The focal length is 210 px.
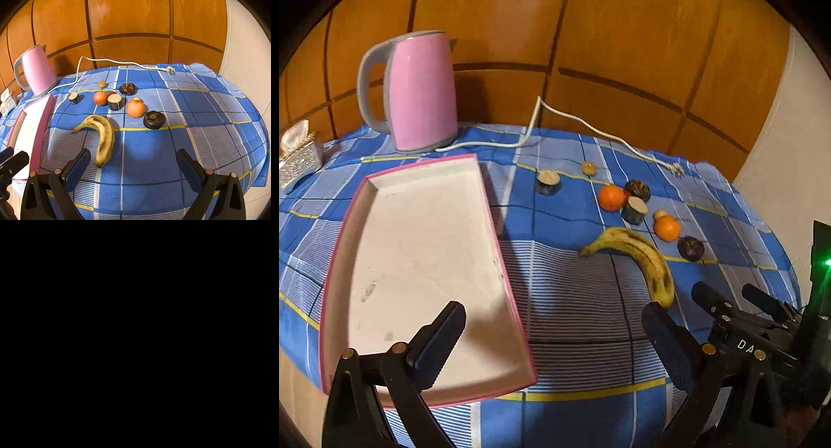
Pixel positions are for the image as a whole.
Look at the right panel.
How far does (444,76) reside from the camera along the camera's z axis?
0.248 meters

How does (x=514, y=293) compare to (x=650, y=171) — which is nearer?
(x=514, y=293)

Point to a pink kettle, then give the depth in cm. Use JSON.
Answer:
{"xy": [422, 93], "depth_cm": 23.7}

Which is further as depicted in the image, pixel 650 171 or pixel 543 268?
pixel 650 171

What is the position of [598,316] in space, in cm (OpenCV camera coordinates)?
(4.1, 7.0, 18.3)

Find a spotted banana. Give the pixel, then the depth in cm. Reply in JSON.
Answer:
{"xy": [644, 262], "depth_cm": 22.6}

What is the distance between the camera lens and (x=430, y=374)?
0.062 meters

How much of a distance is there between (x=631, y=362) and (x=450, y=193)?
28.5 centimetres

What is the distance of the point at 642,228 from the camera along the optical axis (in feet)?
0.953

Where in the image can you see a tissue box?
[299, 159]

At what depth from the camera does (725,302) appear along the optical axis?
0.111 meters

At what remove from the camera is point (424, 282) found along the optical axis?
0.169 meters

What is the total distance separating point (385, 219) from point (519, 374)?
0.780 feet

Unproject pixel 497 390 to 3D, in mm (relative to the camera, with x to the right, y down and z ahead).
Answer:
(-41, 111, 124)

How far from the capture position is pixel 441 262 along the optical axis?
0.187 meters

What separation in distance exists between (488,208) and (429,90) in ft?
0.863

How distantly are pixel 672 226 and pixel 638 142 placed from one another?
0.367 metres

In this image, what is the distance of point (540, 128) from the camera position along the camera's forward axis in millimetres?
461

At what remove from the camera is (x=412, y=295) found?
0.519 ft

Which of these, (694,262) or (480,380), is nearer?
(480,380)
